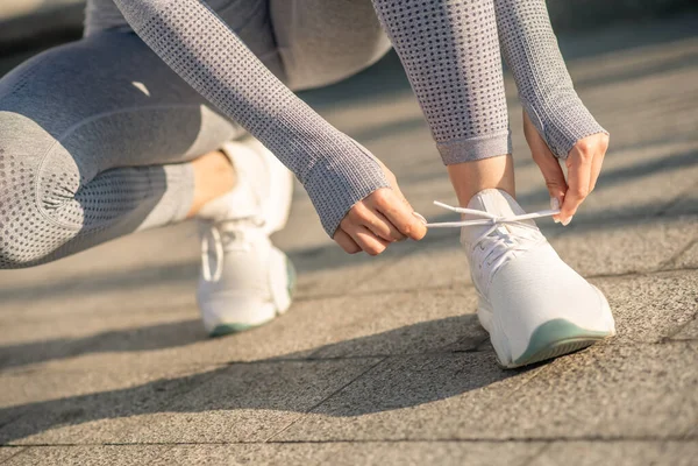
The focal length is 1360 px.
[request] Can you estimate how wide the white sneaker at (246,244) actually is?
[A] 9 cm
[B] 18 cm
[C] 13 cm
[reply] A
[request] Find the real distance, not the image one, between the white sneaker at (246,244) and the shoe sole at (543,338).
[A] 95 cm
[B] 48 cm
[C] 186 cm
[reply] B
